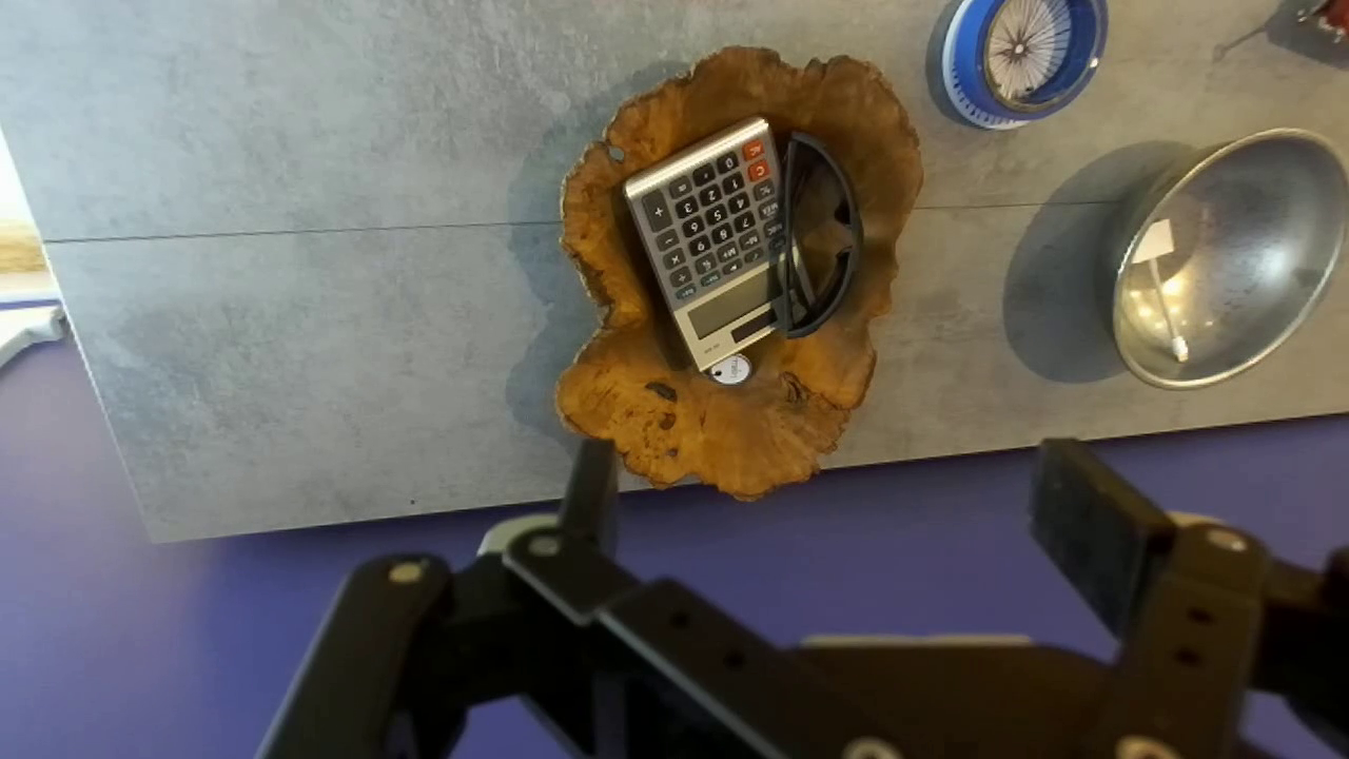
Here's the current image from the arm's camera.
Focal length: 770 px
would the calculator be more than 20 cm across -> No
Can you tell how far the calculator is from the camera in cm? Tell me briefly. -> Around 48.7 cm.
